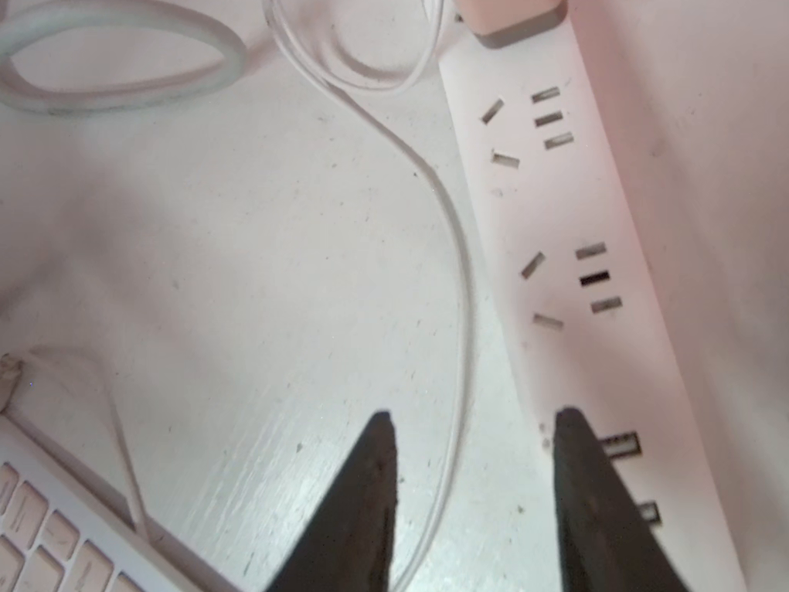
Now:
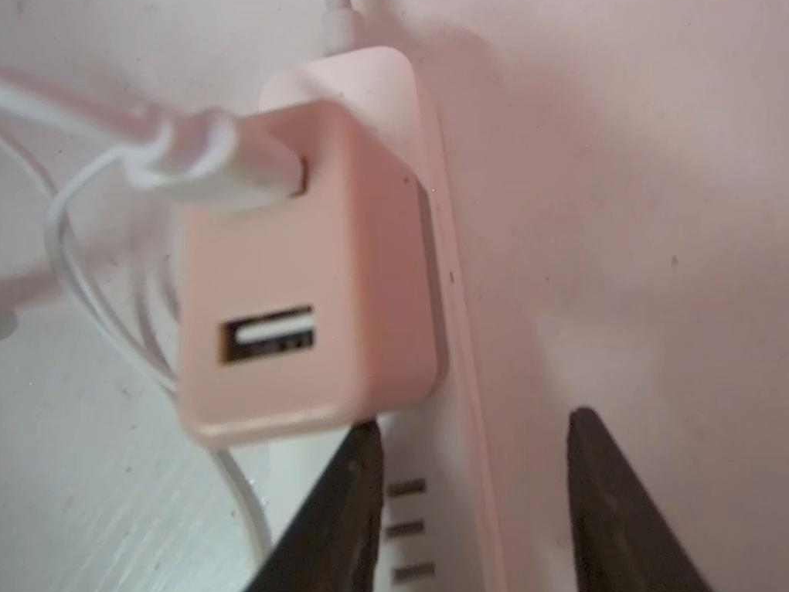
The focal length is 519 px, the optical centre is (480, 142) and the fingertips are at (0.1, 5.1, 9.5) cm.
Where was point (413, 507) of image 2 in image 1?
[558, 97]
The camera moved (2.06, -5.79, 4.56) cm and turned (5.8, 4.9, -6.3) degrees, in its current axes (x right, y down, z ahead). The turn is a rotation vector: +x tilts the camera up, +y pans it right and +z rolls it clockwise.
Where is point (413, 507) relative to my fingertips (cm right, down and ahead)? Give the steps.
Same point in image 1: (558, 97)
Lens distortion: small
Without the rotation = (558, 97) rotated by (-5.8, -4.9, 6.3) degrees = (515, 156)
Parallax in y = 156 - 507 = -351 px
Pixels from centre = 156 - 142 = 14 px
Depth = (focal length * move down - pixels from centre * move ahead) / parallax = (519 * (-5.79) - 14 * 4.56) / (-351) = (-3005.01 - 63.84) / (-351) = -3068.85 / (-351) = 8.7 cm
Right of the camera ≈ -1.1 cm
Down from the camera ≈ 5.7 cm
Offset = (right, down, depth) - fingertips = (-1.1, 5.7, 8.7) - (0.1, 5.1, 9.5) = (-1.2, 0.6, -0.8) cm
Would the fingertips close on that exact spot? yes
